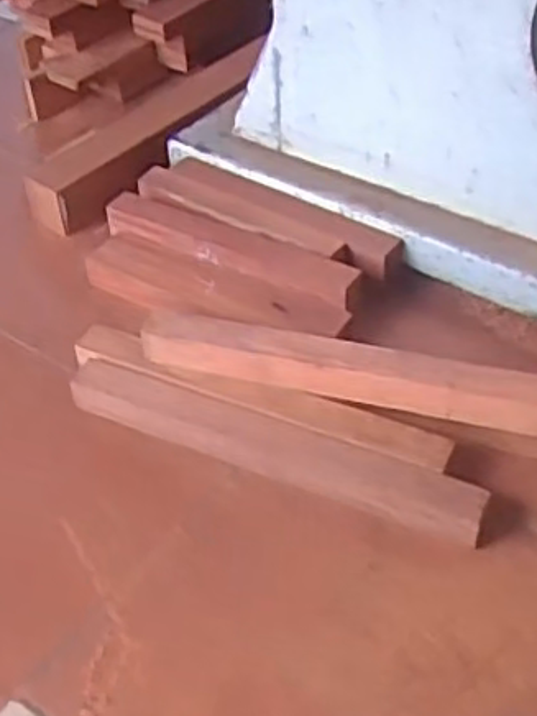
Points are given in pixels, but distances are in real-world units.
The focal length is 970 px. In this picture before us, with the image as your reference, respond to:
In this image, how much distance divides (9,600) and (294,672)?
0.675 ft

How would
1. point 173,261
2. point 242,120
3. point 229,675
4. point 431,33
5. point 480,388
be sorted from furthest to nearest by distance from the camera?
1. point 242,120
2. point 173,261
3. point 431,33
4. point 480,388
5. point 229,675

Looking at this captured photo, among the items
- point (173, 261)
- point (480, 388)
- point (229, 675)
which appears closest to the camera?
point (229, 675)

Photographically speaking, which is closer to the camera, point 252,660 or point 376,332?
point 252,660

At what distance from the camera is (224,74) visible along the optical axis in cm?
109.2

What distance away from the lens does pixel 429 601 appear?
65.4 centimetres

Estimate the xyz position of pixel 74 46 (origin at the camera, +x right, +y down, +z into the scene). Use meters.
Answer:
(-0.237, -0.380, 1.170)

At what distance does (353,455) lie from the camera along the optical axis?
2.317 feet

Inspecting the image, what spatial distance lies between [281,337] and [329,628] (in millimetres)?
228

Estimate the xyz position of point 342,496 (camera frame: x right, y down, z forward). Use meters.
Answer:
(0.053, 0.101, 0.708)

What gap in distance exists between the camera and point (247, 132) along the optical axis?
99.0cm

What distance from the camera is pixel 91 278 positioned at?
91.3 cm

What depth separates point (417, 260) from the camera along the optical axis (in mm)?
867

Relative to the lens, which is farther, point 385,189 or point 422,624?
point 385,189

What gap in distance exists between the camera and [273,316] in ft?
2.772

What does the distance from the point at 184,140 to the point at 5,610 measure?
1.786 ft

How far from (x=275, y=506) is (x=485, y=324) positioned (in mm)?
265

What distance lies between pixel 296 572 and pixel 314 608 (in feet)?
0.122

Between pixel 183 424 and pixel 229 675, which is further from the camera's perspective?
pixel 183 424

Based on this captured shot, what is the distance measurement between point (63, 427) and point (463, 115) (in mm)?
420

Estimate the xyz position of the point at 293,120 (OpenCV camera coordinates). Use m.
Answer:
(0.023, -0.227, 0.928)

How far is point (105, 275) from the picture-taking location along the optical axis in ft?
2.971

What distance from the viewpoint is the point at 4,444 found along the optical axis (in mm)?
777
